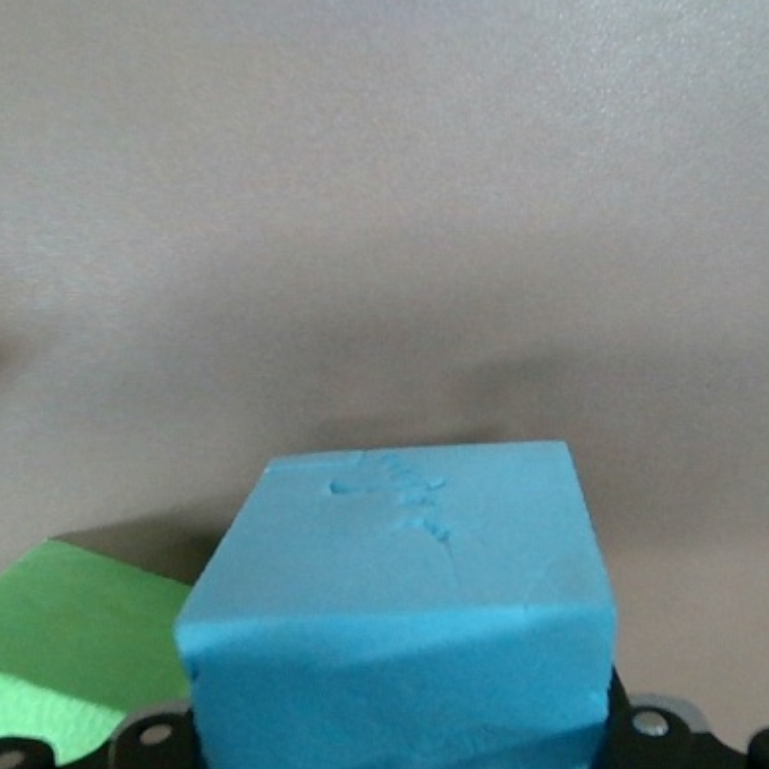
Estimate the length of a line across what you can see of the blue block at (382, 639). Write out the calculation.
Actual size ≈ 6.0 cm
Edges: (178, 639), (612, 639)
Apparent size = 612 - 178 = 434 px
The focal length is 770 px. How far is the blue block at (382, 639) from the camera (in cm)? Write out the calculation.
Distance from the camera = focal length · actual size / apparent size = 770 · 6.0 / 434 = 10.6 cm
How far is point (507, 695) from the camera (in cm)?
10.7
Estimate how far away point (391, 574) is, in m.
0.11
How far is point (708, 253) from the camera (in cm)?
20.1
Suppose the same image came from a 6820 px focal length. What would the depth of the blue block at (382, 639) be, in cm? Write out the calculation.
Distance from the camera = focal length · actual size / apparent size = 6820 · 6.0 / 434 = 94.3 cm
